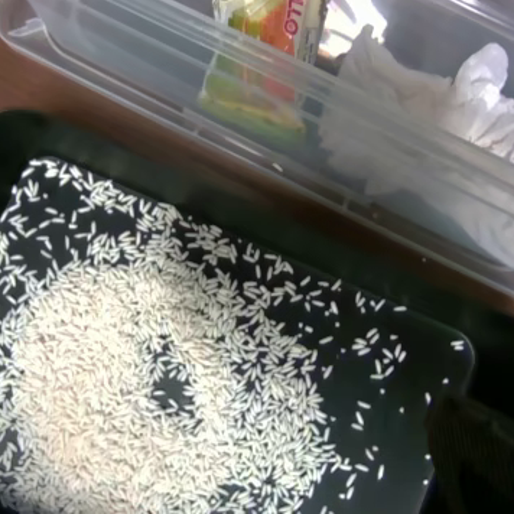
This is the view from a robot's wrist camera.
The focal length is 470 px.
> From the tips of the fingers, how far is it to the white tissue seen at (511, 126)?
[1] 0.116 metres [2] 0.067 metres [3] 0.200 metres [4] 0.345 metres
[3]
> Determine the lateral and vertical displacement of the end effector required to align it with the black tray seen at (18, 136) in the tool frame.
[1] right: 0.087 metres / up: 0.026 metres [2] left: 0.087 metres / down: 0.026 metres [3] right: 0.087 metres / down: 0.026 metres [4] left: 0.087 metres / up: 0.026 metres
[4]
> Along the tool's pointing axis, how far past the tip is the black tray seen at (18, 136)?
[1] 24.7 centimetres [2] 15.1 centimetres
[2]
